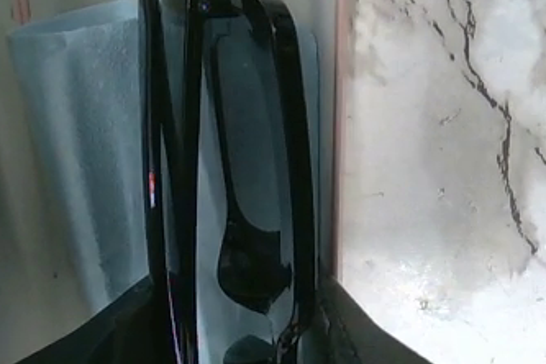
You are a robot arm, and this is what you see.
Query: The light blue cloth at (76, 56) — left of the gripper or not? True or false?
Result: True.
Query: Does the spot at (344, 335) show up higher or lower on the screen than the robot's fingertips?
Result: Lower.
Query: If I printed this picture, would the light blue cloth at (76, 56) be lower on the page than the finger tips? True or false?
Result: False.
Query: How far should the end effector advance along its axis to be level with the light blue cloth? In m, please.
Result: 0.023 meters.
